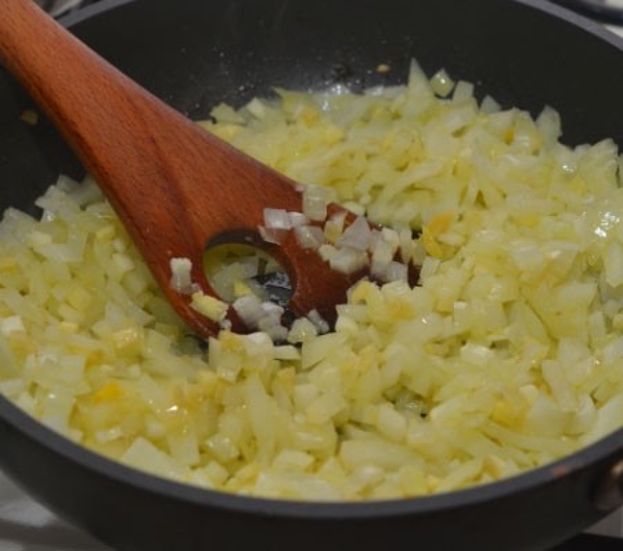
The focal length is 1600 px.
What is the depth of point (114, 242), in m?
0.530
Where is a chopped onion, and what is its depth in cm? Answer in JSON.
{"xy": [348, 260], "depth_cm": 51.9}
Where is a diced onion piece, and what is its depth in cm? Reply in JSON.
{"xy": [209, 306], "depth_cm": 50.1}
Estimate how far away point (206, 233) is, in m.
0.508
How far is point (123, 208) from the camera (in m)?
0.502
